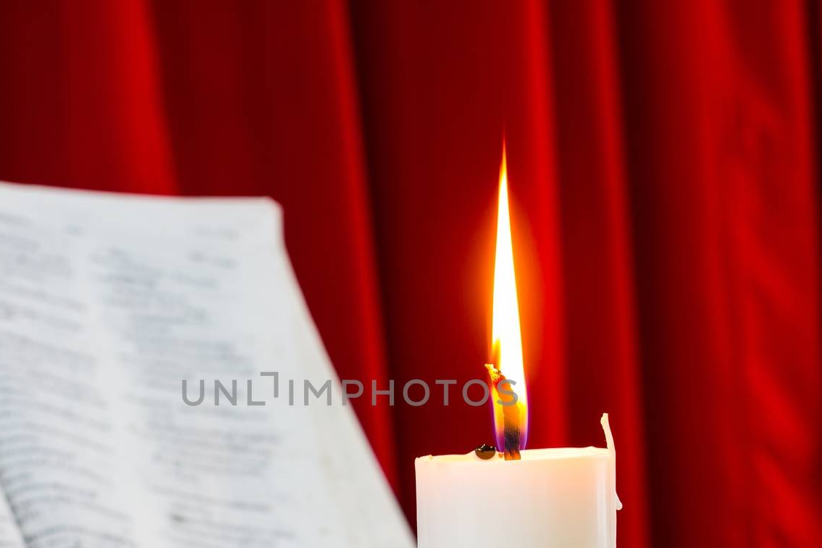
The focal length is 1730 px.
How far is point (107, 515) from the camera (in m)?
0.63
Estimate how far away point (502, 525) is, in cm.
40.9
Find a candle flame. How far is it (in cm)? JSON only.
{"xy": [506, 336], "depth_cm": 43.3}
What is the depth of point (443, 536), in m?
0.42
